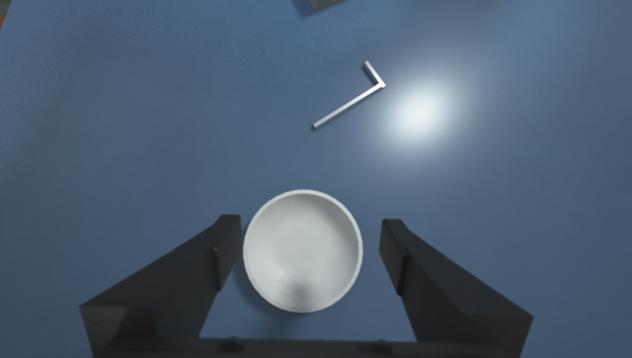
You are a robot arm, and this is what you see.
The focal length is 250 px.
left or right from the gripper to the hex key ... Right.
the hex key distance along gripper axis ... 12.3 centimeters.
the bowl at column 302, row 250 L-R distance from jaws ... Left 0.8 centimeters.
